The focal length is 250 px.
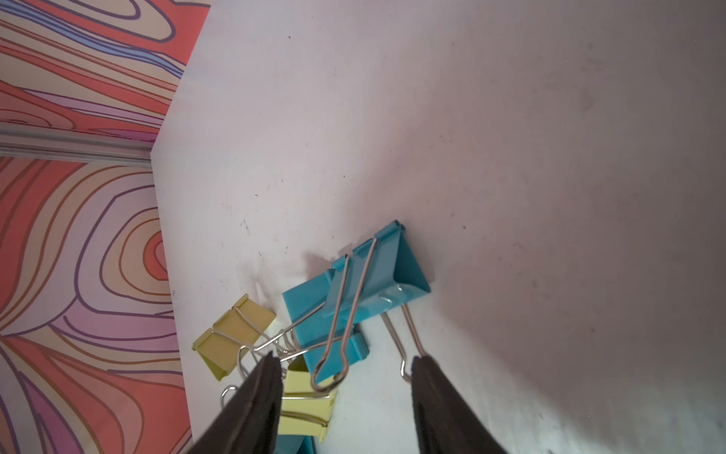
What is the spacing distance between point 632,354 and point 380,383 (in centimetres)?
10.6

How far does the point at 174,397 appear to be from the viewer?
0.440 m

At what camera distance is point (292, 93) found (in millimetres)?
177

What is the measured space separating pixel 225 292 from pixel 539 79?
0.964ft

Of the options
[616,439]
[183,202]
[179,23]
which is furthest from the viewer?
[183,202]

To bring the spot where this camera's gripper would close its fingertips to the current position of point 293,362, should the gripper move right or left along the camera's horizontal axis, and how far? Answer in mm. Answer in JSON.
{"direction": "left", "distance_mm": 37}

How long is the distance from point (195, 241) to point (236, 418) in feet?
1.038

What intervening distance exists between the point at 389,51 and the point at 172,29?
307mm

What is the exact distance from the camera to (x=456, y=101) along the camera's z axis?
10.5 centimetres

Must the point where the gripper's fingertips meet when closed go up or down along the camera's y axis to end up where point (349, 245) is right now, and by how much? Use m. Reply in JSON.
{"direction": "up", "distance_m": 0.040}

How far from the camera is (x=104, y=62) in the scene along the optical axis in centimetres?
31.2

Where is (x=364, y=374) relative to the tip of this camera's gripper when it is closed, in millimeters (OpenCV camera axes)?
(7, 30, 54)

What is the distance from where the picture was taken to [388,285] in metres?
0.101

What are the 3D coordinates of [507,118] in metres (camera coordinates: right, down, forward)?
(0.057, -0.037, 0.094)

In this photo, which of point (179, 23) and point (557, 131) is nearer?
point (557, 131)

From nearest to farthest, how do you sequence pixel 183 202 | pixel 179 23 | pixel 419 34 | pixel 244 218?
pixel 419 34 → pixel 244 218 → pixel 179 23 → pixel 183 202

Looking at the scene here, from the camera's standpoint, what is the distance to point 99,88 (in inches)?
13.66

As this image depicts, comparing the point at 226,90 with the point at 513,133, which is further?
the point at 226,90

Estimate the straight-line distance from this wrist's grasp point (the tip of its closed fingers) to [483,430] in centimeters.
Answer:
4.6

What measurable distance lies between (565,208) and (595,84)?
0.118 feet

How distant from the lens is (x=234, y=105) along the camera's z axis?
237 mm

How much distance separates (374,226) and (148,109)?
45.7 centimetres

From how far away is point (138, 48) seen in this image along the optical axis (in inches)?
11.99

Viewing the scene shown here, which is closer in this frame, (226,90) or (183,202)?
(226,90)

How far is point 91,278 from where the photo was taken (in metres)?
0.410

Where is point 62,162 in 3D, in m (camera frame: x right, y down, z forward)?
(-0.481, -0.099, 0.420)

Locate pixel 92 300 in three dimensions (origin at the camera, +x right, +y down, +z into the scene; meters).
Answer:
(-0.413, 0.110, 0.404)
